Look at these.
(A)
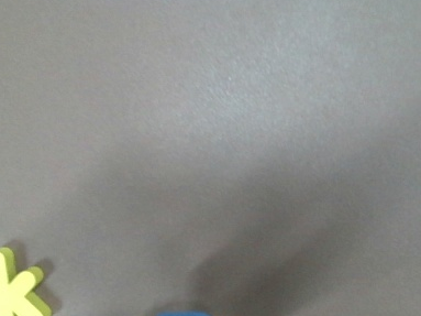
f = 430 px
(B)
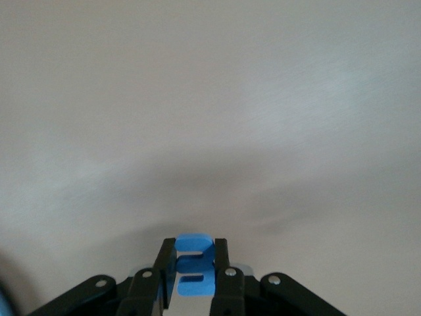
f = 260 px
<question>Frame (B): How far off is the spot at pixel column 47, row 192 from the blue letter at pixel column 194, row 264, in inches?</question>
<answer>About 7.4 in, straight-line.</answer>
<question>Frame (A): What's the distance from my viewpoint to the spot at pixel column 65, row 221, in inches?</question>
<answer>Depth: 6.9 in.</answer>
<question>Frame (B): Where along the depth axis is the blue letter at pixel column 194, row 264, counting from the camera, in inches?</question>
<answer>Close to 5.5 in.</answer>
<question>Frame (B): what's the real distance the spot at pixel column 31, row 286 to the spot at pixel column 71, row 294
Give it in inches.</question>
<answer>Around 8.5 in.</answer>
